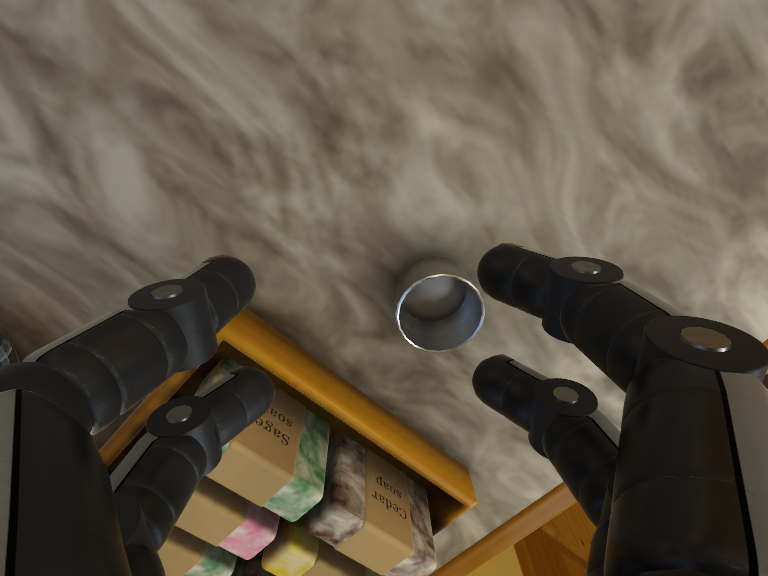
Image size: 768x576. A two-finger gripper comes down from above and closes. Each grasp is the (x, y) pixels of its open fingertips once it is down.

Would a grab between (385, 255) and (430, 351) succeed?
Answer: Yes

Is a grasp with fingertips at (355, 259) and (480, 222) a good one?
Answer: No

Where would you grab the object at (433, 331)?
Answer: [[376, 313], [493, 277]]

